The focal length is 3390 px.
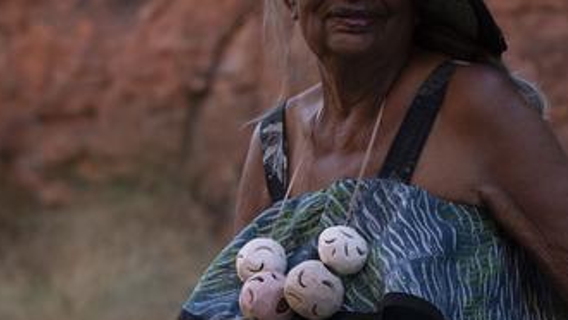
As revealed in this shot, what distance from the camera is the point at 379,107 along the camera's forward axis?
20.2 ft

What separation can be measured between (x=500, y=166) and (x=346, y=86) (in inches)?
16.7

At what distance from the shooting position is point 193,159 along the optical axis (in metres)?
17.4

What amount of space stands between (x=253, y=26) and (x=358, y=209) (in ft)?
36.0

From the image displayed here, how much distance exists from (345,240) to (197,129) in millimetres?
11616

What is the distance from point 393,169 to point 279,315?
14.9 inches

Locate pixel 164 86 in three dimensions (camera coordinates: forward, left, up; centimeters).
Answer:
(1727, 61, 37)

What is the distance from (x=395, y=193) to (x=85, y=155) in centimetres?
1183

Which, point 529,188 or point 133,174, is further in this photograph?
point 133,174

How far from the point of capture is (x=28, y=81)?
17.6 m

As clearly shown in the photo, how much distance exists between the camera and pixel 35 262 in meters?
17.5

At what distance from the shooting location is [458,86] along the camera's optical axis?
598 centimetres

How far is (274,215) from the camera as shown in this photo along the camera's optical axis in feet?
20.4

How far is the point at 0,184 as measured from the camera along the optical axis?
1794cm

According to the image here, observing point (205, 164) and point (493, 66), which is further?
point (205, 164)

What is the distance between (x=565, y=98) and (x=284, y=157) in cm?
854

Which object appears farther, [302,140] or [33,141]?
[33,141]

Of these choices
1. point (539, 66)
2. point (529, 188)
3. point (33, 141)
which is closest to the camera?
point (529, 188)

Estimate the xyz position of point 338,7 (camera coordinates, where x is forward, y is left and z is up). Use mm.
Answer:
(5980, -96, 269)

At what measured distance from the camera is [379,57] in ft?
19.9

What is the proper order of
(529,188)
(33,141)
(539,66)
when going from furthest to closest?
(33,141) > (539,66) > (529,188)

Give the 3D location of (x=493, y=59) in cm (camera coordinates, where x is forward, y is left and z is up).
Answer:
(621, -38, 18)

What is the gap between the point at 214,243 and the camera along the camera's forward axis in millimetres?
16951
